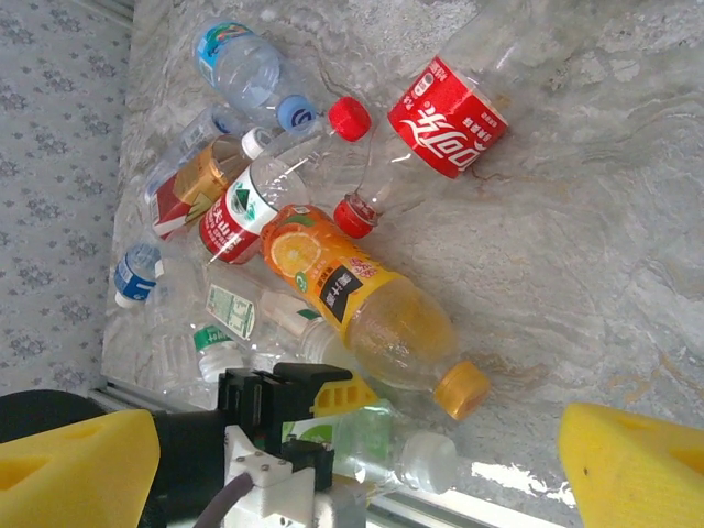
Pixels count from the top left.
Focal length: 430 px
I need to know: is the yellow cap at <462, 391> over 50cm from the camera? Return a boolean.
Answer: False
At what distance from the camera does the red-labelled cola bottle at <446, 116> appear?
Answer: 24.2cm
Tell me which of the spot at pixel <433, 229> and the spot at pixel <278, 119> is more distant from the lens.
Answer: The spot at pixel <278, 119>
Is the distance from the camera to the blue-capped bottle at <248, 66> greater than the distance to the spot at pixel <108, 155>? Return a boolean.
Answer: False
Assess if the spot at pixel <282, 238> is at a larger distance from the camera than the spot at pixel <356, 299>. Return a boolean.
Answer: True
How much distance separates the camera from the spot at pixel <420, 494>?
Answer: 29.4cm
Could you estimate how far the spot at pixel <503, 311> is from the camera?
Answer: 26.7cm
